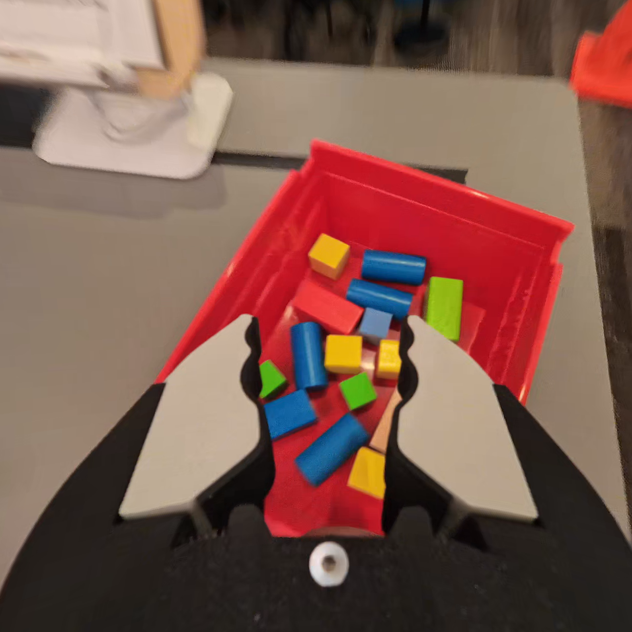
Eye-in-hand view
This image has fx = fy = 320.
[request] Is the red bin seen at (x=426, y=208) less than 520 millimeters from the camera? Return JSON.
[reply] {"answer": true}
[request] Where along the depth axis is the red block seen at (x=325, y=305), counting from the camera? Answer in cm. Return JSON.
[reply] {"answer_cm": 30.0}
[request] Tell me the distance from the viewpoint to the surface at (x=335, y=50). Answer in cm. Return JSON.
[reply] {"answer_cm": 153.2}
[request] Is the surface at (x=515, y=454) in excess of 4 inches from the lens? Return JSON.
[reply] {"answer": false}
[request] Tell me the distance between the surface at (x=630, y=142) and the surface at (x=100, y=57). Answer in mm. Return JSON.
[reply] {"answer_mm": 1716}
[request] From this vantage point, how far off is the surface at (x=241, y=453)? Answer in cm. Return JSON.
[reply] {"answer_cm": 6.9}
